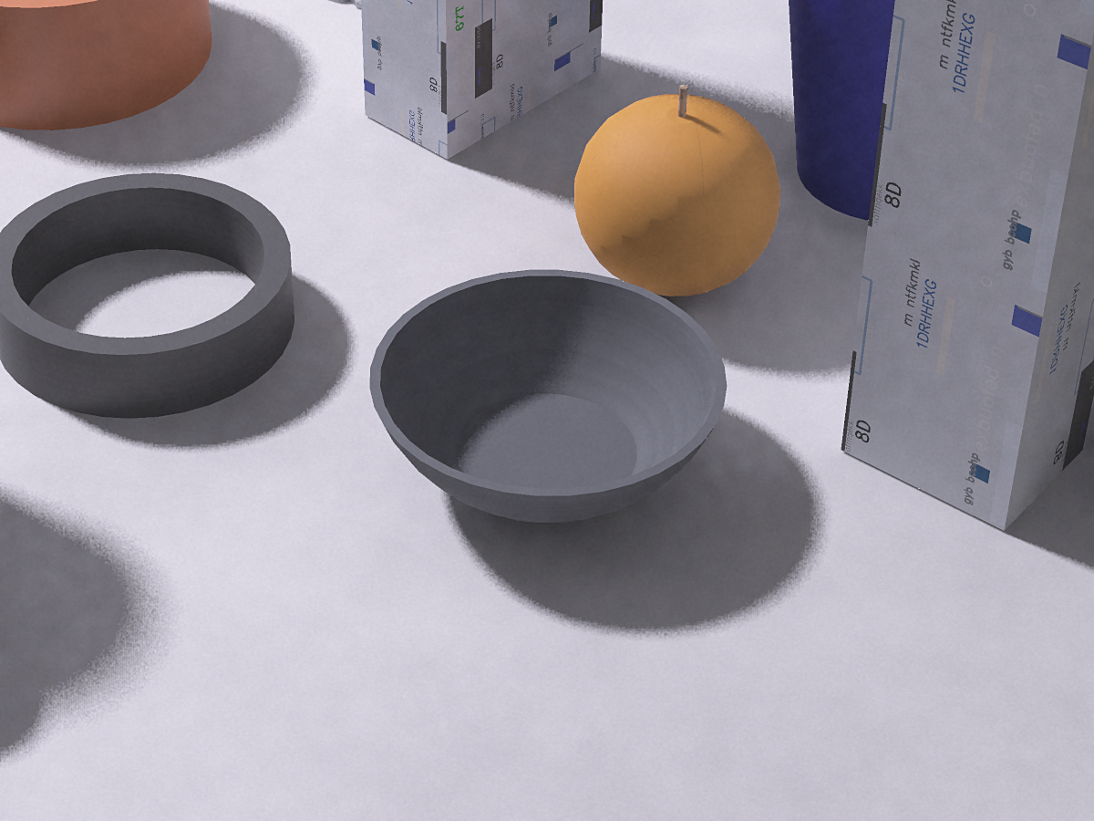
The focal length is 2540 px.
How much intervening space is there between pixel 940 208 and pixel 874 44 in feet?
0.408

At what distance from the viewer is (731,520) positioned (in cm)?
71.8

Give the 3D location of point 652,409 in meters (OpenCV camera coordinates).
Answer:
(0.031, 0.000, 0.740)

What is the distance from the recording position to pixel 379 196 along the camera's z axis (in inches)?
32.93

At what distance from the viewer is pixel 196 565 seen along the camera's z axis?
701 mm

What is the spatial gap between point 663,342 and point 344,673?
0.475ft

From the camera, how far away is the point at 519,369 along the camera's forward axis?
75.5 centimetres

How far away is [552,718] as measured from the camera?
65.9 centimetres

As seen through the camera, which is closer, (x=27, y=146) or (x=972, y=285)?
(x=972, y=285)

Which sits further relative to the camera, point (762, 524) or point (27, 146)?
point (27, 146)

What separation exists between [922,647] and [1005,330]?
88 mm

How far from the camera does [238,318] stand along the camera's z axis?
746 millimetres

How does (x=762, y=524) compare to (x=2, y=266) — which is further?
(x=2, y=266)

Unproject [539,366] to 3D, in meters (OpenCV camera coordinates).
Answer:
(-0.002, -0.013, 0.755)

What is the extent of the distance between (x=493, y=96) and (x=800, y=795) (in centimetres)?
30.8

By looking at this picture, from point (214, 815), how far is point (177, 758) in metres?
0.022

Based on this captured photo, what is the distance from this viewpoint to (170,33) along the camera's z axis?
86.5 cm

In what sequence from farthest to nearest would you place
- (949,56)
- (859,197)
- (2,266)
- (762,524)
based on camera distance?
1. (859,197)
2. (2,266)
3. (762,524)
4. (949,56)

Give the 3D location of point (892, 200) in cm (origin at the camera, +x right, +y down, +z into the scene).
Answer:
(9.2, -5.6, 67.9)

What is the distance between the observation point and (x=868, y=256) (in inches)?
27.37

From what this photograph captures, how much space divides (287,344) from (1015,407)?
0.225m

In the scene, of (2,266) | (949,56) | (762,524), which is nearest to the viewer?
(949,56)

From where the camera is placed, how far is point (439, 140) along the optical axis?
85.0 cm
